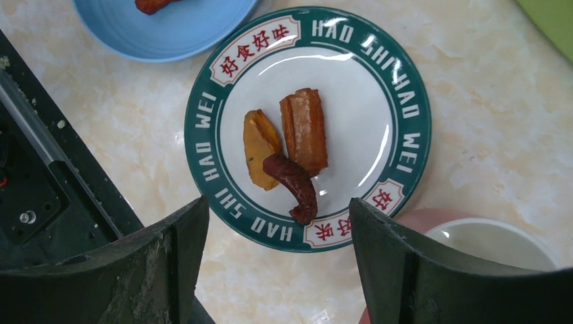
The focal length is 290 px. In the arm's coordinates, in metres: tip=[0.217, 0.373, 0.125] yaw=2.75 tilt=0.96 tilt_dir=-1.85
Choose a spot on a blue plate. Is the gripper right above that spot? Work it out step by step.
Blue plate: pixel (165, 36)
Spot straight below the gripper: (295, 199)
Error right in the image: about -0.129 m
Error up in the image: about 0.151 m
Image right, in the arm's axes = (cos(yaw), sin(yaw)) = (cos(2.75), sin(2.75)) = (-0.924, 0.382)
Image up, in the arm's axes = (-sin(yaw), cos(yaw)) = (-0.382, -0.924)
Move = error right * image right + error up * image up = -0.129 * (-0.924, 0.382) + 0.151 * (-0.382, -0.924) = (0.062, -0.189) m
Target = tip + move = (0.217, 0.373) + (0.062, -0.189) = (0.279, 0.184) m
Length of the move = sqrt(0.062^2 + (-0.189)^2) = 0.199 m
Lined up (within 0.02 m)? 0.199 >= 0.02, so no
